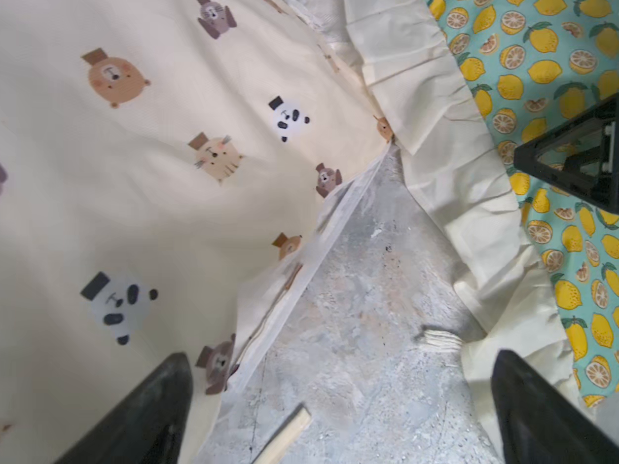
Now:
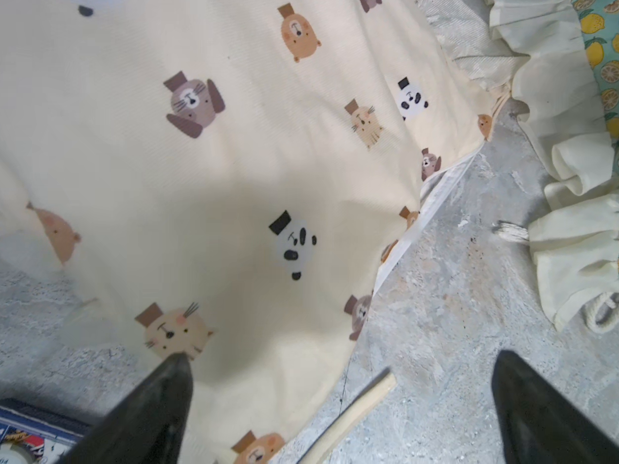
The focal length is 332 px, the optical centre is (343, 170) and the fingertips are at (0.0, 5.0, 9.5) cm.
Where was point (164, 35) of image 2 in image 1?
out of view
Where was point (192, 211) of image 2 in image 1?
out of view
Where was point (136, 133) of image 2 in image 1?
out of view
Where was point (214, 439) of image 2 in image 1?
out of view
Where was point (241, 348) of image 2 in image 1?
[53, 435]
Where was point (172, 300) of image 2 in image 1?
out of view
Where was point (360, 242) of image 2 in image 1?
[214, 285]
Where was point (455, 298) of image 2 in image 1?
[372, 314]
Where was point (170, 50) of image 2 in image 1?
out of view
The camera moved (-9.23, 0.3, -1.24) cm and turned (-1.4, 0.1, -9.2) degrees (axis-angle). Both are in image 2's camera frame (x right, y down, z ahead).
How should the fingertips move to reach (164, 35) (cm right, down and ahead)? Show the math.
Match in image 1: out of view, so can't triangulate
Depth ≈ 15.1 cm
Right of the camera ≈ -8.1 cm
Down from the camera ≈ -5.8 cm
From the fingertips = (right, down, depth) - fingertips = (-8.1, -5.8, 15.1) - (0.0, 5.0, 9.5) = (-8.1, -10.8, 5.6) cm
Between the fingers? no
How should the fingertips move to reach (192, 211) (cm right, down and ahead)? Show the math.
Match in image 1: out of view, so can't triangulate
Depth ≈ 15.1 cm
Right of the camera ≈ -6.9 cm
Down from the camera ≈ 1.7 cm
From the fingertips = (right, down, depth) - fingertips = (-6.9, 1.7, 15.1) - (0.0, 5.0, 9.5) = (-6.9, -3.3, 5.6) cm
Between the fingers? no
